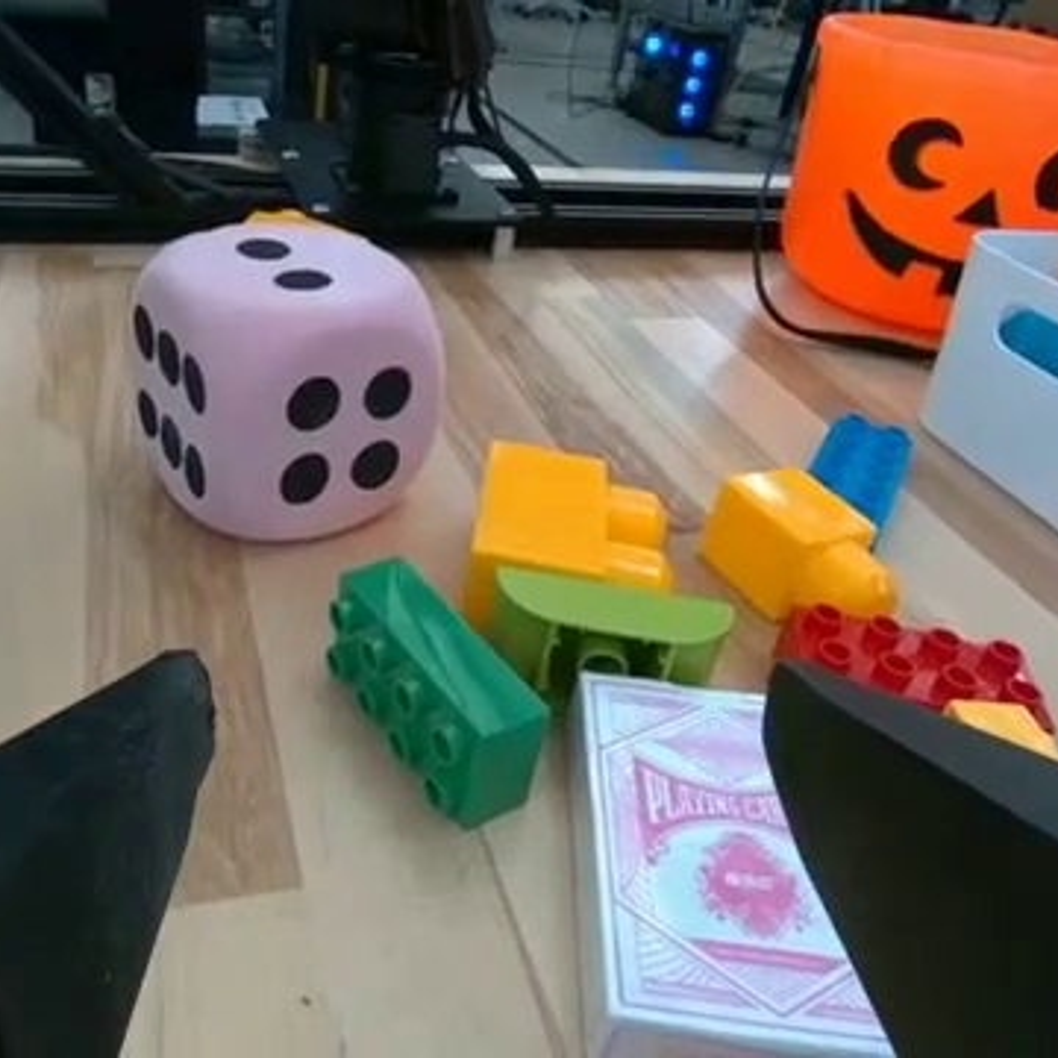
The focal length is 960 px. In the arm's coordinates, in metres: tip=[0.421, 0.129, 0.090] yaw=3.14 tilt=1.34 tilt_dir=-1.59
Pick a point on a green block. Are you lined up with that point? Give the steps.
Green block: at (436, 683)
Spot straight below the gripper: below the picture
Error right in the picture ≈ 0.003 m
Error up in the picture ≈ 0.083 m
Picture right, in the arm's axes = (cos(yaw), sin(yaw)) = (cos(3.14), sin(3.14)) = (-1.000, 0.002)
Picture up, in the arm's axes = (-sin(yaw), cos(yaw)) = (-0.002, -1.000)
Move = error right × picture right + error up × picture up = 0.003 × (-1.000, 0.002) + 0.083 × (-0.002, -1.000) = (-0.003, -0.083) m
New position = tip + move = (0.421, 0.129) + (-0.003, -0.083) = (0.418, 0.046) m
Length of the move = √((-0.003)² + (-0.083)²) = 0.083 m
Lined up (within 0.02 m)? 0.083 ≥ 0.02, so no
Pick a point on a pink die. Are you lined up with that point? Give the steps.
Pink die: at (283, 374)
Spot straight below the gripper: below the picture
Error right in the picture ≈ -0.041 m
Error up in the picture ≈ 0.168 m
Picture right, in the arm's axes = (cos(yaw), sin(yaw)) = (cos(3.14), sin(3.14)) = (-1.000, 0.002)
Picture up, in the arm's axes = (-sin(yaw), cos(yaw)) = (-0.002, -1.000)
Move = error right × picture right + error up × picture up = -0.041 × (-1.000, 0.002) + 0.168 × (-0.002, -1.000) = (0.041, -0.168) m
New position = tip + move = (0.421, 0.129) + (0.041, -0.168) = (0.462, -0.039) m
Length of the move = √(0.041² + (-0.168)²) = 0.173 m
Lined up (within 0.02 m)? 0.173 ≥ 0.02, so no
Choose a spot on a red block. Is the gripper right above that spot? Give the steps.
Red block: at (918, 662)
Spot straight below the gripper: below the picture
Error right in the picture ≈ 0.137 m
Error up in the picture ≈ 0.115 m
Picture right, in the arm's axes = (cos(yaw), sin(yaw)) = (cos(3.14), sin(3.14)) = (-1.000, 0.002)
Picture up, in the arm's axes = (-sin(yaw), cos(yaw)) = (-0.002, -1.000)
Move = error right × picture right + error up × picture up = 0.137 × (-1.000, 0.002) + 0.115 × (-0.002, -1.000) = (-0.137, -0.115) m
New position = tip + move = (0.421, 0.129) + (-0.137, -0.115) = (0.284, 0.014) m
Length of the move = √((-0.137)² + (-0.115)²) = 0.179 m
Lined up (within 0.02 m)? 0.179 ≥ 0.02, so no
